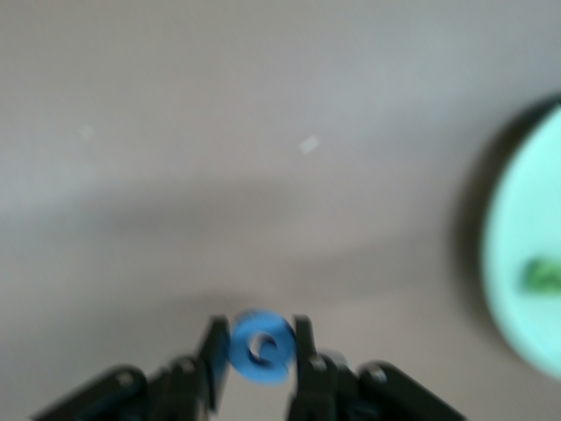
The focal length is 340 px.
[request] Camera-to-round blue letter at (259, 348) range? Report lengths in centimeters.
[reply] 15.6
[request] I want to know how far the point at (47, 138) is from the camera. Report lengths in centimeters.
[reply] 20.2
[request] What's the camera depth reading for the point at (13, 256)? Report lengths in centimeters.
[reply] 21.2
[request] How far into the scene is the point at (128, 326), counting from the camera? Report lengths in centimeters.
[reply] 22.3
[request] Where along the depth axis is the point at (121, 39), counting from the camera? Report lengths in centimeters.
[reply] 19.7
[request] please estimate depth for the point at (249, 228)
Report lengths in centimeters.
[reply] 21.8
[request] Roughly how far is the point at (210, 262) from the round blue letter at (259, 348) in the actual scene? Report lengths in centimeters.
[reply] 7.9
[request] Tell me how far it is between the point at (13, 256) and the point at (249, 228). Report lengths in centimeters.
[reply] 15.0
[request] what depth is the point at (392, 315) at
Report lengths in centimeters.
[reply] 23.2
